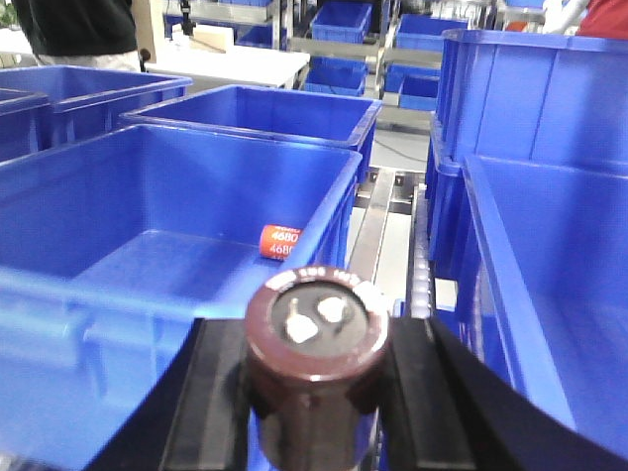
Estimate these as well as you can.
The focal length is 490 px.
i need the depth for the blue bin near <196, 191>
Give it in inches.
27.4
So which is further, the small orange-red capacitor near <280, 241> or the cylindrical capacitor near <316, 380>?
small orange-red capacitor
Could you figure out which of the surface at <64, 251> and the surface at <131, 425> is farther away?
surface at <64, 251>
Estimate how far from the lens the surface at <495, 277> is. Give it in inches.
13.0
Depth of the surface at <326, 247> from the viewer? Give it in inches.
18.2
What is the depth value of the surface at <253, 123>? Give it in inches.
43.7
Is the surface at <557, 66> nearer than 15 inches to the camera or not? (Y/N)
N.
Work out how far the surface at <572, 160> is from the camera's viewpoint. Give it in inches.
22.9
